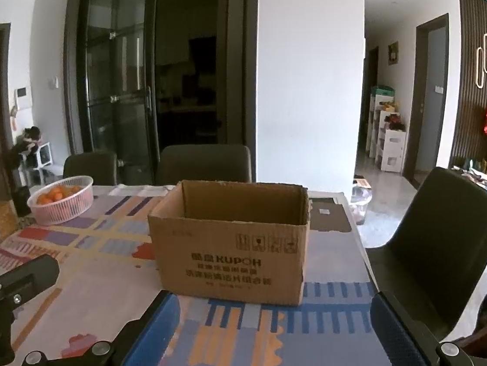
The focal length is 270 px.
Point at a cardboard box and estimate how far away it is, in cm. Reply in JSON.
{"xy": [224, 239], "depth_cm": 35.5}
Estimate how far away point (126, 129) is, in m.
1.69
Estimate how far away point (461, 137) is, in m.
2.00
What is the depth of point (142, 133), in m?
1.69
